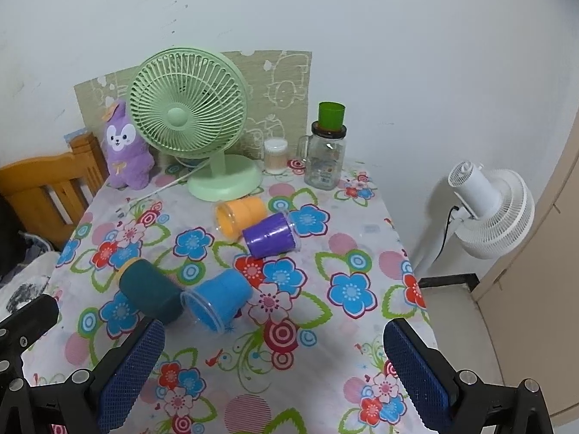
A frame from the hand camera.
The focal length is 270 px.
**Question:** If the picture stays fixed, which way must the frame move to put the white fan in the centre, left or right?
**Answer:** right

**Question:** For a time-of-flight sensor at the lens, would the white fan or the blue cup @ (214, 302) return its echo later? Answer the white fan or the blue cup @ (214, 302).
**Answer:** the white fan

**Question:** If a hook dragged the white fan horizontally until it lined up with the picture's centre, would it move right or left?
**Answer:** left

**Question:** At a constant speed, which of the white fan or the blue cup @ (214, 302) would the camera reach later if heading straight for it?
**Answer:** the white fan

